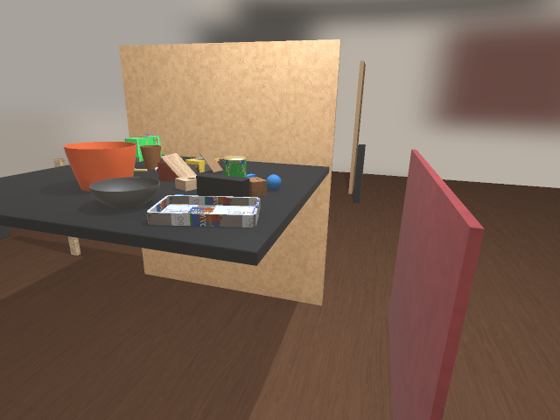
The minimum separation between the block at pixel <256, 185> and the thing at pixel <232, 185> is 3 cm.
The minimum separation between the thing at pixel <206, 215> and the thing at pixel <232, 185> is 3 cm.
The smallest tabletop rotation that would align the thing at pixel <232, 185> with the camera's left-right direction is 24 degrees.
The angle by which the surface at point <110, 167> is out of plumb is 12 degrees.
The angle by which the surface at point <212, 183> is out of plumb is 0 degrees.
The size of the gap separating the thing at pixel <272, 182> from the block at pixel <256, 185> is 3 cm.
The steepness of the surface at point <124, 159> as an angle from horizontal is 79 degrees.
